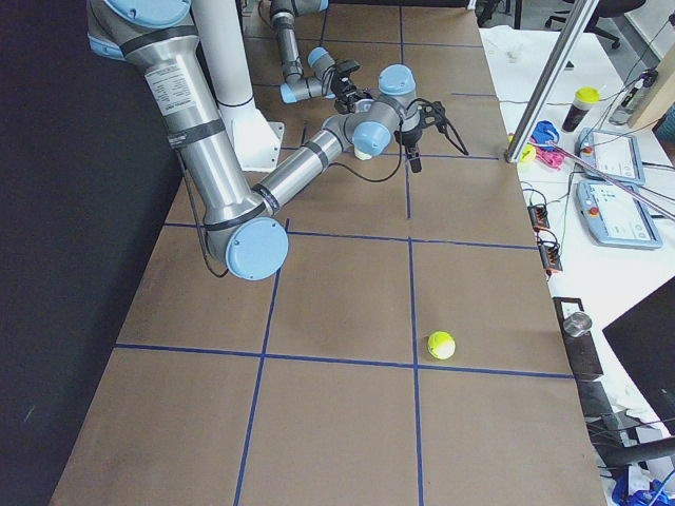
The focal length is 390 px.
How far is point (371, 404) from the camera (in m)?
0.952
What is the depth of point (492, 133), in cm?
153.9
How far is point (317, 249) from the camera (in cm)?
121.6
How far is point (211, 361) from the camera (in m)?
1.010
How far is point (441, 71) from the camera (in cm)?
178.7
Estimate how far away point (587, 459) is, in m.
0.884
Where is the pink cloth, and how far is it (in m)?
(555, 159), 1.572 m
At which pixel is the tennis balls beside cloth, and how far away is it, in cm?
(527, 154), 155.1 cm
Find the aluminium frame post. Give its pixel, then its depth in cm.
(575, 30), 104.2 cm
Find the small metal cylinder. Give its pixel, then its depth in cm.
(576, 325), 107.7 cm
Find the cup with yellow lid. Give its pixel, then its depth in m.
(584, 97), 1.560 m
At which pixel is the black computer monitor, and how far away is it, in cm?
(643, 337), 88.4 cm
